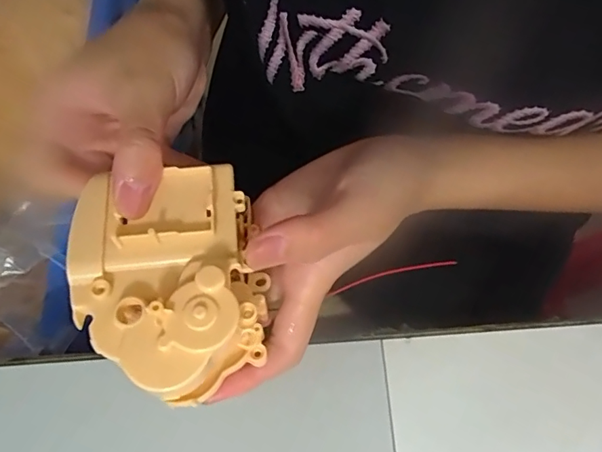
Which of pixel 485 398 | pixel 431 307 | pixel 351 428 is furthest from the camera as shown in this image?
pixel 485 398

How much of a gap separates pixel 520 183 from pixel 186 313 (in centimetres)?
21.6

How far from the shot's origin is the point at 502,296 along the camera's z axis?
1.381 ft

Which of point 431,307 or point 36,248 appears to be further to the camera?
point 431,307

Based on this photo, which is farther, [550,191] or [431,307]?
[431,307]

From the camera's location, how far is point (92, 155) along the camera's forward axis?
0.704 m

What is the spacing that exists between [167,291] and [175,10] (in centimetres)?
13.6

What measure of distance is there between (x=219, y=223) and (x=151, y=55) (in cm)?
8.1

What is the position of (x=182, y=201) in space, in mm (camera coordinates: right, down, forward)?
(-51, -11, 211)

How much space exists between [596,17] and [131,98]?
0.516m

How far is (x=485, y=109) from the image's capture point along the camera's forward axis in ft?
0.832

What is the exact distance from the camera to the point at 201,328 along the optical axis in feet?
0.585

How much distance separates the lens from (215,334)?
17.8 cm

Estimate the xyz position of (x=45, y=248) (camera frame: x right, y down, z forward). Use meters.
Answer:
(-0.177, 0.015, 0.339)

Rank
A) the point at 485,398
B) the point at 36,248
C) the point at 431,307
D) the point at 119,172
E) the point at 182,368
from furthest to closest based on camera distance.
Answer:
1. the point at 485,398
2. the point at 431,307
3. the point at 36,248
4. the point at 119,172
5. the point at 182,368

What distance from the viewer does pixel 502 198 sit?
0.964 ft

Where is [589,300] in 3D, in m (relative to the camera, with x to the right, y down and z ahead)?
(0.363, 0.094, 0.614)

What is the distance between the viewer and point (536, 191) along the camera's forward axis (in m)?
0.296

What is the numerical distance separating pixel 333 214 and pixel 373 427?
11.6 centimetres

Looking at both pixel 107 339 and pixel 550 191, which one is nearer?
pixel 107 339

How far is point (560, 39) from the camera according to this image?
0.528 m

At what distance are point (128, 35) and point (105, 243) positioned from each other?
97 millimetres

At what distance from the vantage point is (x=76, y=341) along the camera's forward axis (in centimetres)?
30.2
